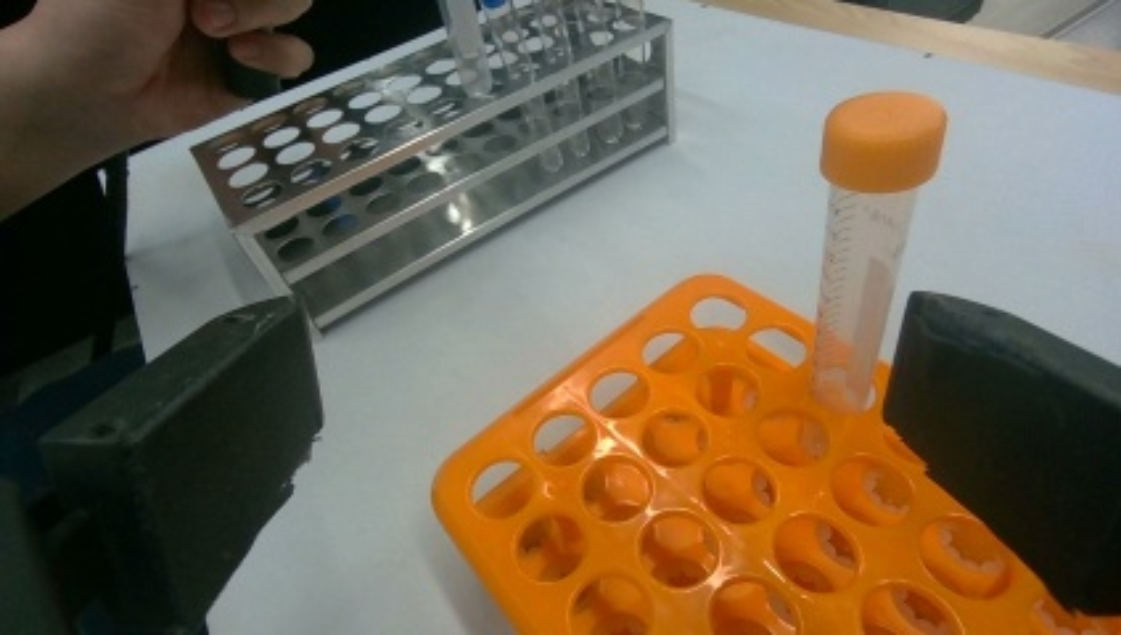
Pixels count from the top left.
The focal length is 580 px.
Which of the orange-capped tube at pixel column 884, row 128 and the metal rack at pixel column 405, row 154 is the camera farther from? metal rack
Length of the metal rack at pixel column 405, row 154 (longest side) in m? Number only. 0.240
